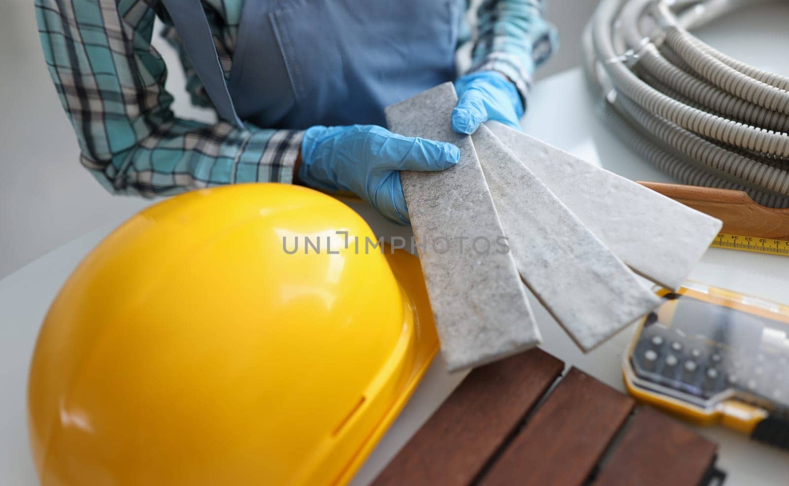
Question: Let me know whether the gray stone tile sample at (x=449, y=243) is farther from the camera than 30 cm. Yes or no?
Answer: yes

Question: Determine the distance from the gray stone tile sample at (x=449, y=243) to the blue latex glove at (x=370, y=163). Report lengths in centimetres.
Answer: 11.3

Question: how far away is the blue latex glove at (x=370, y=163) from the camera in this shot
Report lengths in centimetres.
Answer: 54.9

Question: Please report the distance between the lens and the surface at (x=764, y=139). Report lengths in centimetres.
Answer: 53.0

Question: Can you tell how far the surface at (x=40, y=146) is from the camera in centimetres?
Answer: 70.2

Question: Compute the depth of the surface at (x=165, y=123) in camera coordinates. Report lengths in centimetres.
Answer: 64.5

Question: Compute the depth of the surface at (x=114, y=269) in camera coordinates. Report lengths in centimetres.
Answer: 42.8

